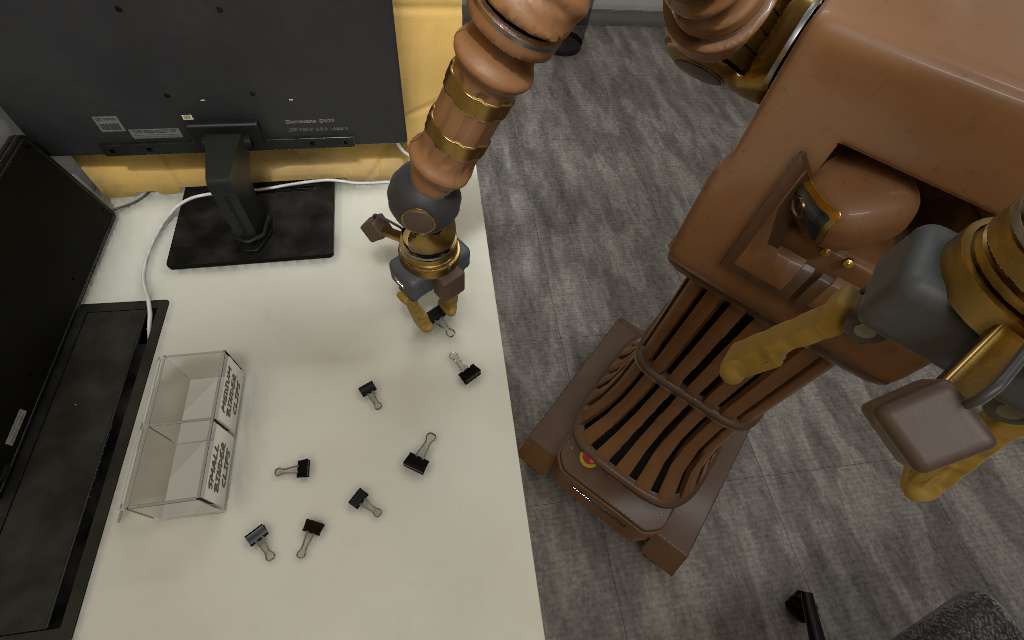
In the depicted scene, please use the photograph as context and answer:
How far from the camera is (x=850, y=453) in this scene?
1.420 meters

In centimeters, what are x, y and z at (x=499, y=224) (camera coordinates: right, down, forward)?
(-4.7, -36.0, 178.7)

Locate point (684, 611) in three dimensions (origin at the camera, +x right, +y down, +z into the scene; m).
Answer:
(0.421, 0.712, 1.158)

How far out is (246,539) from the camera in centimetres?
49.9

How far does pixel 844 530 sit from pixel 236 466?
58.88 inches

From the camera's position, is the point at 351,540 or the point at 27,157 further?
the point at 27,157

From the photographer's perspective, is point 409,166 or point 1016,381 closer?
point 1016,381

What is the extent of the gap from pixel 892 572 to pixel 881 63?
4.628 feet

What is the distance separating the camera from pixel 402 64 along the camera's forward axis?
652 millimetres

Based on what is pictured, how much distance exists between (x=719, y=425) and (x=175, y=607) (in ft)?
2.792

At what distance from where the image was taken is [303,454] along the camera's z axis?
1.828 ft

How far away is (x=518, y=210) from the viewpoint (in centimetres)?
183.6

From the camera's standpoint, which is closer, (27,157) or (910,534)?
(27,157)

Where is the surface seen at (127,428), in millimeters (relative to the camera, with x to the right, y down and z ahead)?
(-447, 126, 552)

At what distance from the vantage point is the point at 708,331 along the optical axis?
0.750 m

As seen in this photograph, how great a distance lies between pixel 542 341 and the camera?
1.531 metres

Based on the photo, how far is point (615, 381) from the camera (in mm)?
1087

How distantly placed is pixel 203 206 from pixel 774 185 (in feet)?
2.595

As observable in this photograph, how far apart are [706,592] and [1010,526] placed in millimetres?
948

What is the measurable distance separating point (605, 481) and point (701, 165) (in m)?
1.563

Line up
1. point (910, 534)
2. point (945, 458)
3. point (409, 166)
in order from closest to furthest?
point (945, 458), point (409, 166), point (910, 534)

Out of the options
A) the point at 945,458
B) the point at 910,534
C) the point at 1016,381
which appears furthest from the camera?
the point at 910,534

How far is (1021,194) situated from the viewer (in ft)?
1.294
